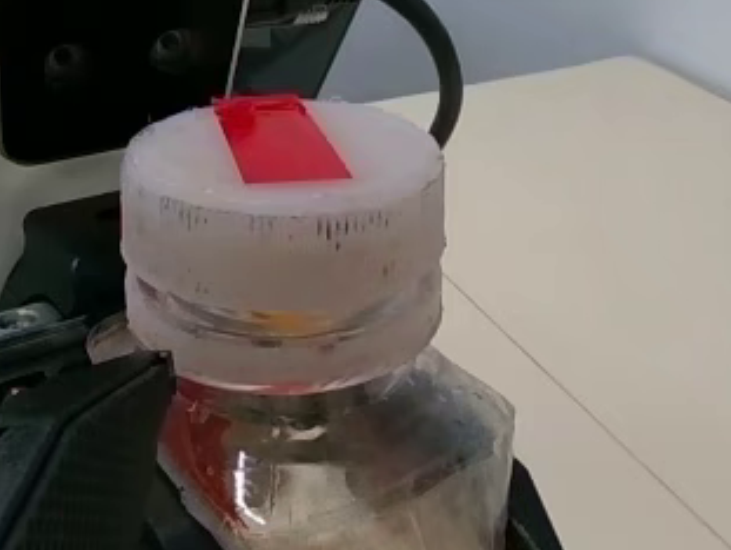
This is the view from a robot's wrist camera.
<question>what is distance of the point at <640, 450> to the camera
[cm]</question>
<answer>43 centimetres.</answer>
<question>The point at <219, 24> is how far from the camera, in cm?</question>
<answer>16 centimetres.</answer>
<question>Need to know the nearer one: the point at <400, 240> or the point at <116, 464>.</question>
<answer>The point at <116, 464>.</answer>
<question>How much distance lies between the point at <400, 240> and the point at <161, 179>, point to point, in cm?</question>
<answer>3 centimetres.</answer>
